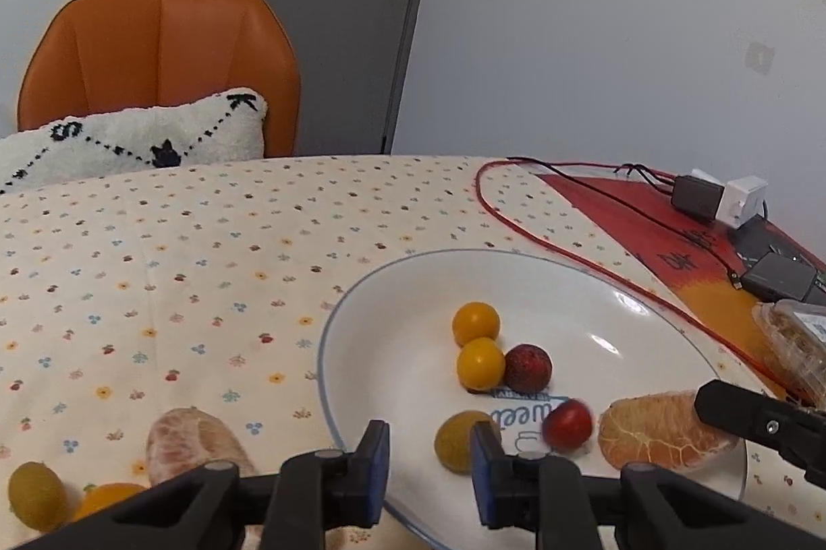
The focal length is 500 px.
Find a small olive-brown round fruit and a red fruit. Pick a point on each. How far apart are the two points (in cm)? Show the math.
Small olive-brown round fruit: at (451, 440), depth ≈ 19.9 cm
Red fruit: at (567, 428), depth ≈ 21.4 cm
Offset across the image ≈ 5.2 cm
Depth offset = 21.4 − 19.9 = 1.5 cm
Total distance = √(offset across the image² + depth offset²) = √(5.2² + 1.5²) = 5.4 cm
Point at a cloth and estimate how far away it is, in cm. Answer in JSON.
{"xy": [65, 315], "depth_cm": 23.2}
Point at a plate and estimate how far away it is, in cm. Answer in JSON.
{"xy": [388, 352], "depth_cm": 24.2}
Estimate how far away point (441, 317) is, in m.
0.27
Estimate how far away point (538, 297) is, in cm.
29.4
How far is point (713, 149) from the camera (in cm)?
79.7
